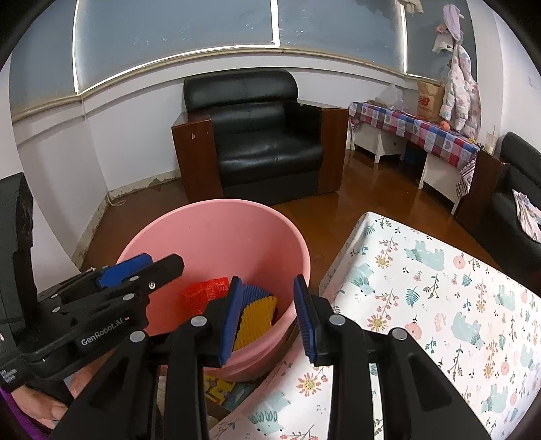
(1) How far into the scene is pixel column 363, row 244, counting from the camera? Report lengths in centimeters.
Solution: 24.4
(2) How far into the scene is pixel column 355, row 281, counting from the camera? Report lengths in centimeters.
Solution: 20.5
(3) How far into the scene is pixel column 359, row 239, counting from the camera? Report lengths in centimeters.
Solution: 26.6
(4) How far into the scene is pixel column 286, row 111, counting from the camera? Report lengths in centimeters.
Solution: 122.7
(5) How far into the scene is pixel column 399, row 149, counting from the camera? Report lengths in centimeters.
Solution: 166.9
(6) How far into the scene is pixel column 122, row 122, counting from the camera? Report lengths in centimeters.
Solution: 111.4
